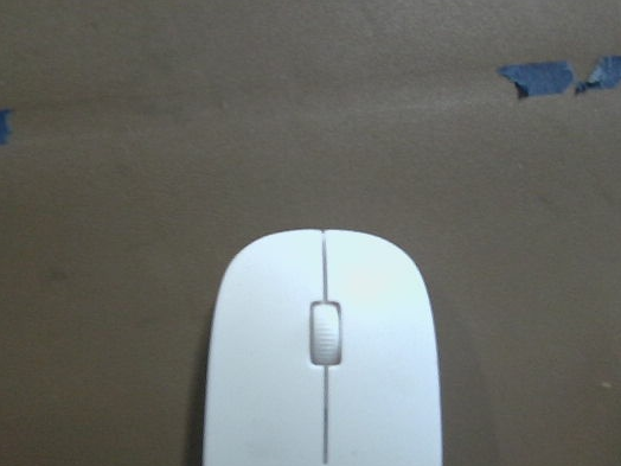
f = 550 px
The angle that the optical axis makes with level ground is 84 deg.
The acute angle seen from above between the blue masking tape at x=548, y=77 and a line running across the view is 1 deg.
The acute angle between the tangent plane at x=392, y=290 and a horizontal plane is 21 deg.
